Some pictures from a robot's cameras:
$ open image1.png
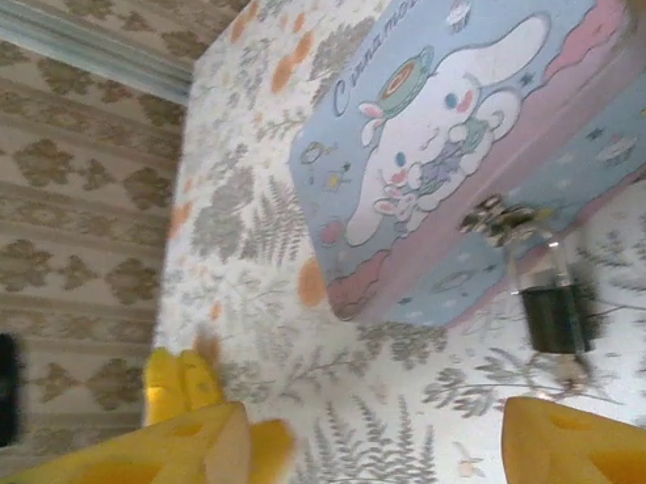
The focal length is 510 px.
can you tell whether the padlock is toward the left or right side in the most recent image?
right
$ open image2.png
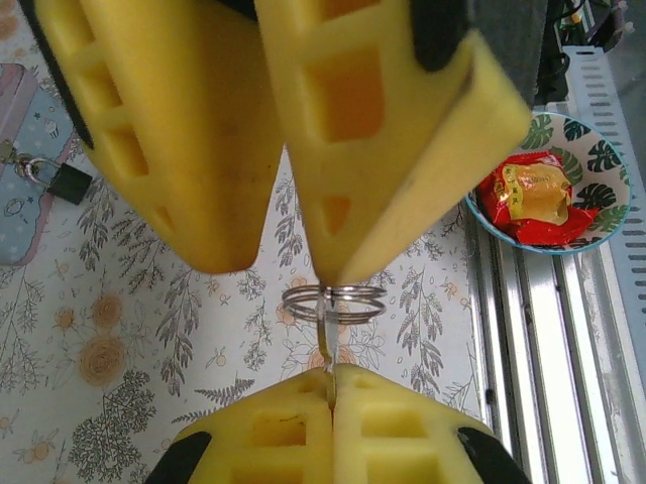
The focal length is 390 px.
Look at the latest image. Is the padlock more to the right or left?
left
